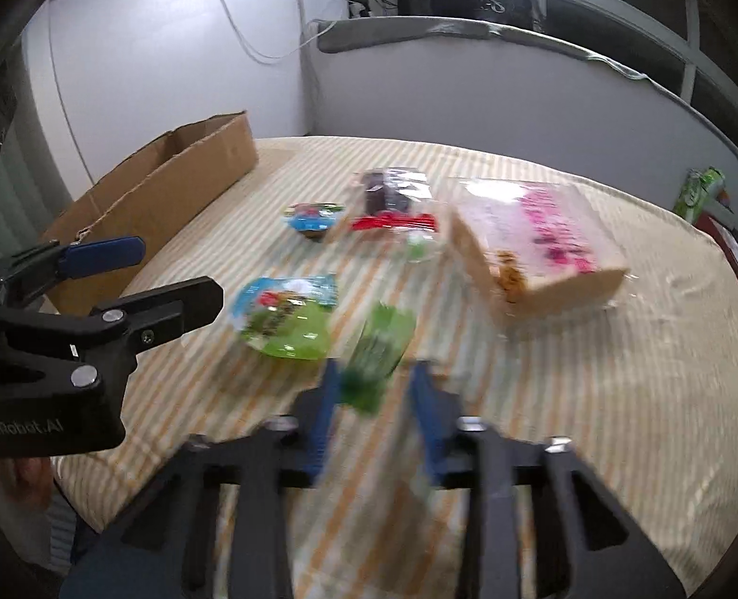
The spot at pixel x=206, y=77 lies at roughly 34.0 cm from the camera.
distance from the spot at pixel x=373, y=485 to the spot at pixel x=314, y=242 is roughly 14.5 cm
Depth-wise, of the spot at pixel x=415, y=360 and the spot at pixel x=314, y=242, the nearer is the spot at pixel x=415, y=360.
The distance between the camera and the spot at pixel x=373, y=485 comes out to 9.4 cm.
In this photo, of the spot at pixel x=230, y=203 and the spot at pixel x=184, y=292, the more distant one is the spot at pixel x=230, y=203.
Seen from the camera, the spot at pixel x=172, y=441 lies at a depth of 10.3 cm.
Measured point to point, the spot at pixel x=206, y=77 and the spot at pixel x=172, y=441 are 54.6 cm apart.
